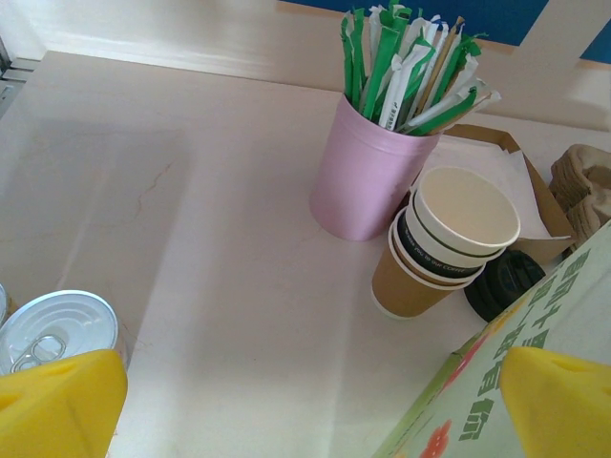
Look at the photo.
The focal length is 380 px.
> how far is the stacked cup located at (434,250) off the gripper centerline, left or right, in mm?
Approximately 98 millimeters to the right.
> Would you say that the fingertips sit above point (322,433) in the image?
Yes.
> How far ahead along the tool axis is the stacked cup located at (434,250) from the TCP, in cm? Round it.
About 19 centimeters.
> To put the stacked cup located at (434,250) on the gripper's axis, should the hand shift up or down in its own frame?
Move down.
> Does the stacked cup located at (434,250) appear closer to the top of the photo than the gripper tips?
Yes.
